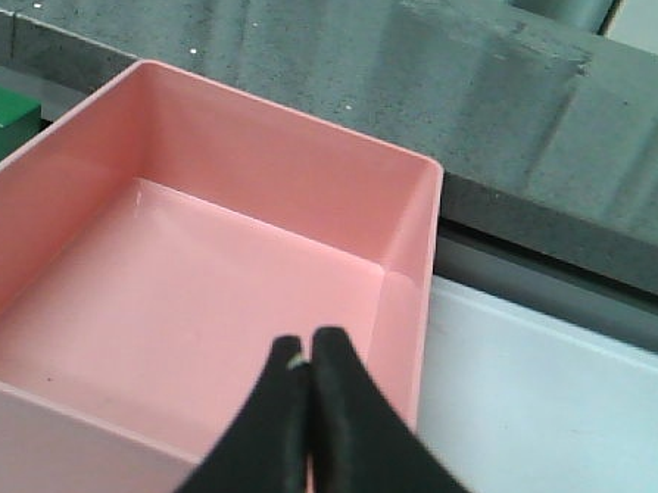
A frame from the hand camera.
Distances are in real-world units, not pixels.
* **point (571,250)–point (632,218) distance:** 55 mm
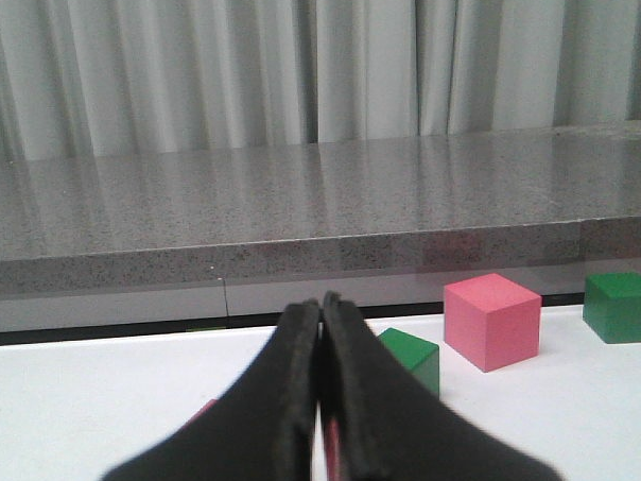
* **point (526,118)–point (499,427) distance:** 866 mm
